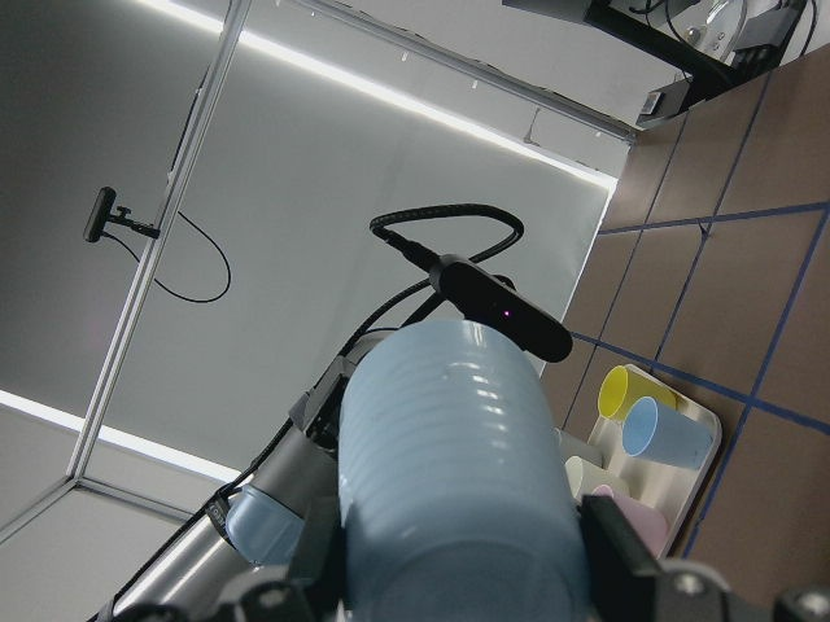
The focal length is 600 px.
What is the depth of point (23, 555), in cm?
123.8
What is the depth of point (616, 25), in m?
1.105
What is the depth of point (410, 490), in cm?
13.3
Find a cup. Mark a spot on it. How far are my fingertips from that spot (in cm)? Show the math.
Where the fingertips would meet: pixel (461, 528), depth ≈ 16.0 cm
Cup: pixel (658, 434), depth ≈ 70.2 cm
Ahead = object depth - fingertip depth = 70.2 - 16.0 = 54.2 cm
Right of the fingertips ≈ 26.8 cm
Down from the fingertips ≈ 8.7 cm
Distance = sqrt(ahead^2 + right^2 + down^2) = sqrt(54.2^2 + 26.8^2 + 8.7^2) = 61.1 cm
